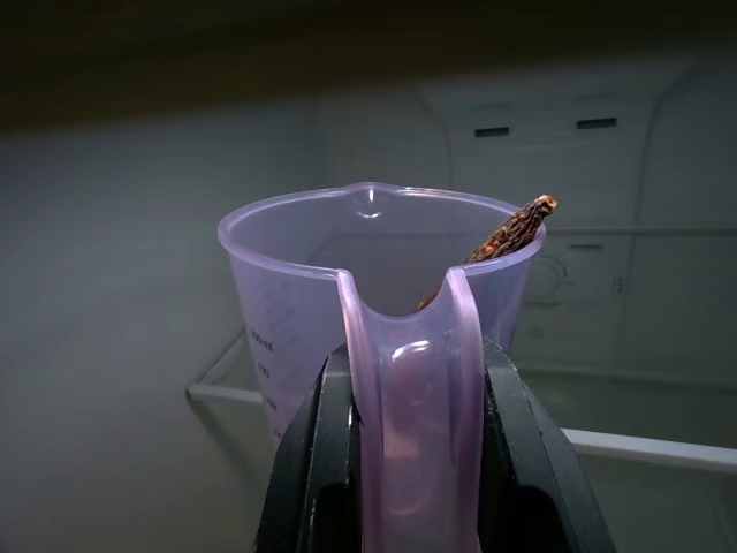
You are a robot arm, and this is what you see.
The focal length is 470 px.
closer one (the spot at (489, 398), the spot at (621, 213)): The spot at (489, 398).
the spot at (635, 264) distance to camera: 42.1 cm.
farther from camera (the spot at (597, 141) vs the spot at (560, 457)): The spot at (597, 141).
